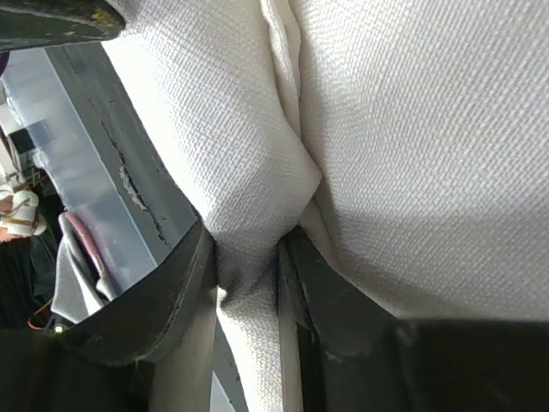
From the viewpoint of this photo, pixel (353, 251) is 136 millimeters away.
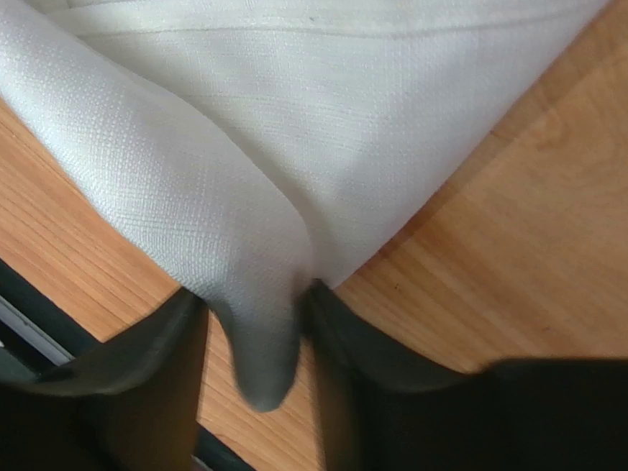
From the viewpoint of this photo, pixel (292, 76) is 129 millimeters away.
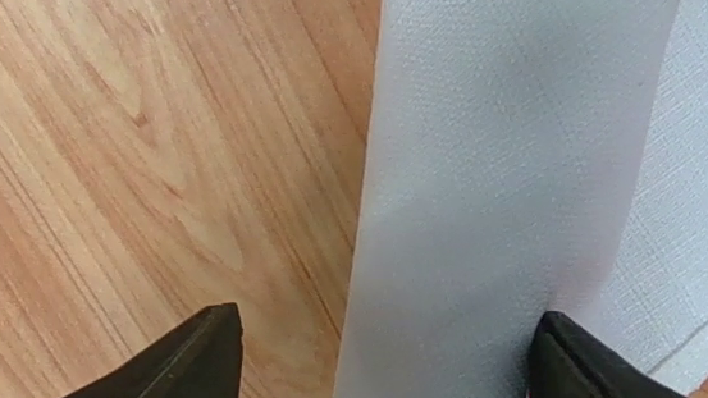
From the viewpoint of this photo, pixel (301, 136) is 167 millimeters away.
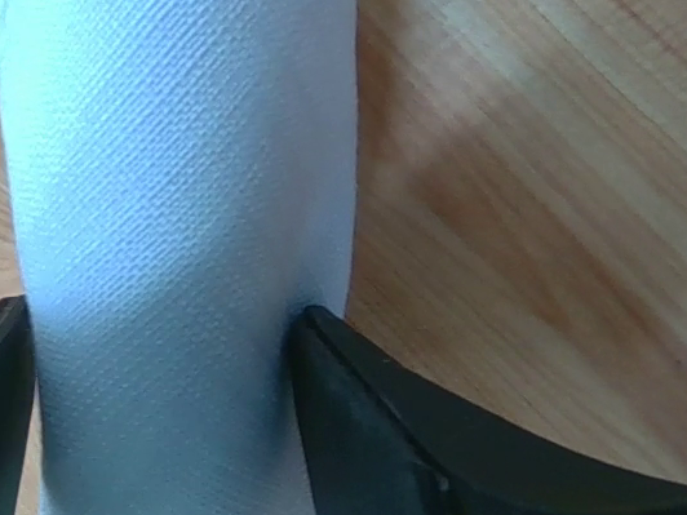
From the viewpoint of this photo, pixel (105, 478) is 127 millimeters away.
